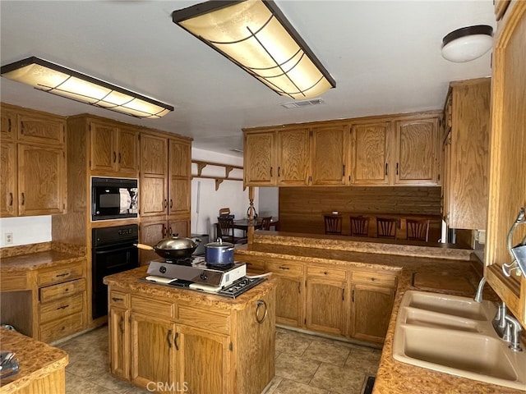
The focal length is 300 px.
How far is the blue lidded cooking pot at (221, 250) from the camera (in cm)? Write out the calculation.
Edge pixels: (219, 237), (219, 267)
Actual span ≈ 21.0 cm
Apparent span = 267 − 237 = 30 px
Distance from the camera = focal length × actual span ÷ apparent span = 300 × 21.0 ÷ 30 = 210.0 cm
